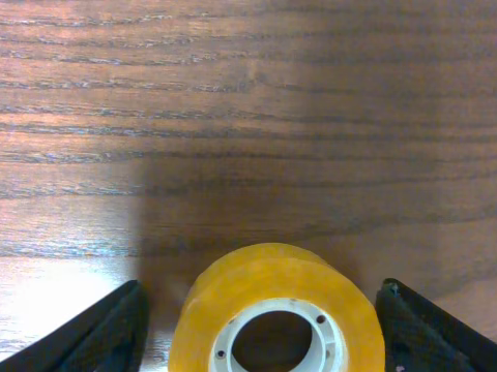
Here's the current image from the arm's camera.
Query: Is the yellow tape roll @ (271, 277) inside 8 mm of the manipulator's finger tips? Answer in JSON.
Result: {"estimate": false}
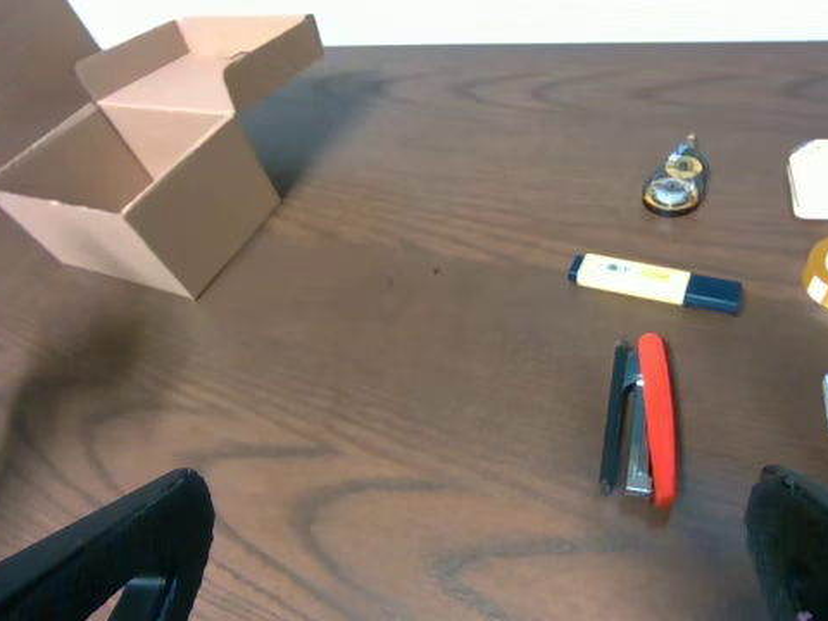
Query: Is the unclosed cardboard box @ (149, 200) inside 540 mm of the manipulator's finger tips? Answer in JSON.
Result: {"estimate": true}
